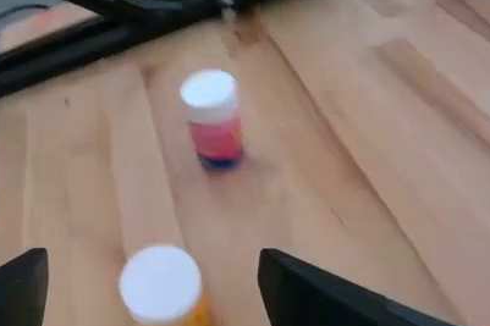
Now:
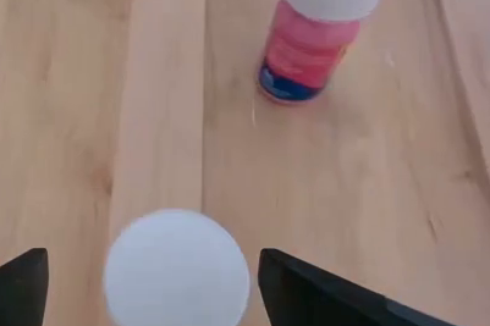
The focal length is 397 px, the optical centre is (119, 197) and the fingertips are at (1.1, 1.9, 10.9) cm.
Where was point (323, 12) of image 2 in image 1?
[209, 120]
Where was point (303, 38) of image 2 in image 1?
[210, 134]
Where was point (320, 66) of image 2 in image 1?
[228, 146]
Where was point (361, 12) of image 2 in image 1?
[228, 113]
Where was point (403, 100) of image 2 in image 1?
[296, 145]
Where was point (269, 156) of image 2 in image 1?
[221, 208]
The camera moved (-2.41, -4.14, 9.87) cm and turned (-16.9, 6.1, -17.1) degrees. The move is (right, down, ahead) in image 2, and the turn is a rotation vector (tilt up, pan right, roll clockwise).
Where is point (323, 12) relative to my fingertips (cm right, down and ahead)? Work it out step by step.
In image 1: (209, 120)
Lens distortion: small
With the camera's turn undone = (209, 120) rotated by (16.9, -6.1, 17.1) degrees = (210, 20)
Disparity in x = 210 - 323 = -113 px
Pixels from centre = 210 - 119 = 91 px
Depth = (focal length * move right - pixels from centre * move ahead) / disparity = (397 * (-2.41) - 91 * 9.87) / (-113) = (-956.77 - 898.17) / (-113) = -1854.94 / (-113) = 16.4 cm
Right of the camera ~ 8.5 cm
Down from the camera ~ -7.8 cm
Offset = (right, down, depth) - fingertips = (8.5, -7.8, 16.4) - (1.1, 1.9, 10.9) = (7.4, -9.7, 5.5) cm
Between the fingers? no
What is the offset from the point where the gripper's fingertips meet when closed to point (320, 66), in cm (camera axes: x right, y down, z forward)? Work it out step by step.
In image 1: (228, 146)
Lens distortion: small
With the camera's turn undone = (228, 146) rotated by (16.9, -6.1, 17.1) degrees = (219, 54)
Disparity in x = 219 - 320 = -101 px
Pixels from centre = 219 - 119 = 100 px
Depth = (focal length * move right - pixels from centre * move ahead) / disparity = (397 * (-2.41) - 100 * 9.87) / (-101) = (-956.77 - 987) / (-101) = -1943.77 / (-101) = 19.2 cm
Right of the camera = (x - centre x) * depth / focal length = (320 - 119) * 19.2 / 397 = 9.7 cm
Down from the camera = (y - centre y) * depth / focal length = (66 - 197) * 19.2 / 397 = -6.3 cm
Offset = (right, down, depth) - fingertips = (9.7, -6.3, 19.2) - (1.1, 1.9, 10.9) = (8.6, -8.2, 8.3) cm
Between the fingers? no
